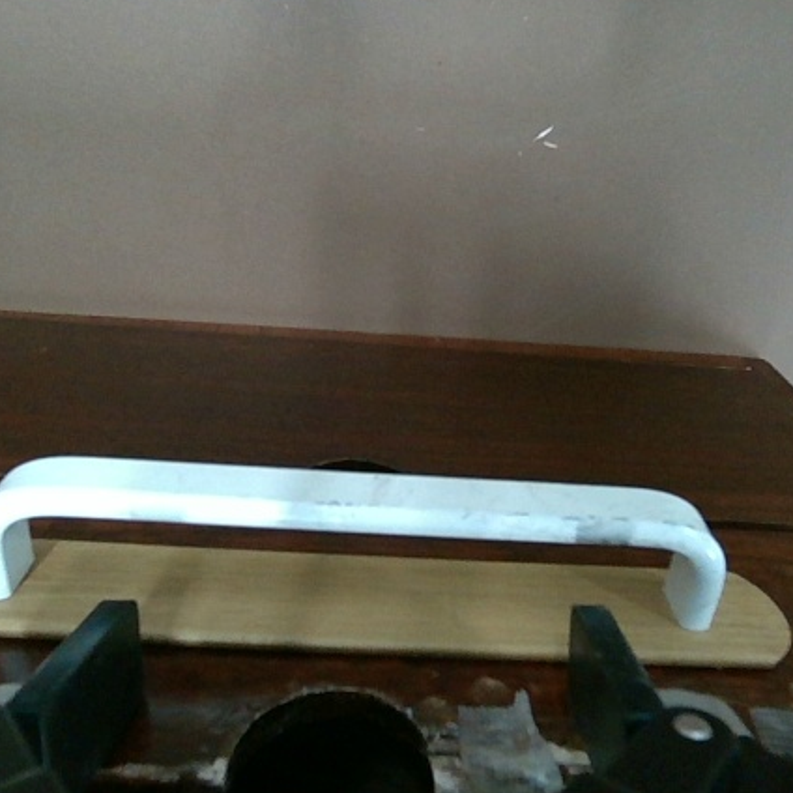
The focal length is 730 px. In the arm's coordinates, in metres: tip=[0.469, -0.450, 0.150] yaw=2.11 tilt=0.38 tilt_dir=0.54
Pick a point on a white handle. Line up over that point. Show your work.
White handle: pixel (49, 487)
Where the gripper would land: (356, 643)
Offset right in the picture ≈ -0.062 m
Offset up in the picture ≈ 0.043 m
Picture right, in the arm's axes = (cos(yaw), sin(yaw)) = (cos(2.11), sin(2.11)) = (-0.513, 0.858)
Picture up, in the arm's axes = (-sin(yaw), cos(yaw)) = (-0.858, -0.513)
Move = offset right × picture right + offset up × picture up = -0.062 × (-0.513, 0.858) + 0.043 × (-0.858, -0.513) = (-0.005, -0.075) m
Goal = tip + move = (0.469, -0.450) + (-0.005, -0.075) = (0.464, -0.525) m
Distance to move = √((-0.005)² + (-0.075)²) = 0.075 m
Lined up before the move (within 0.02 m)? 0.075 ≥ 0.02, so no
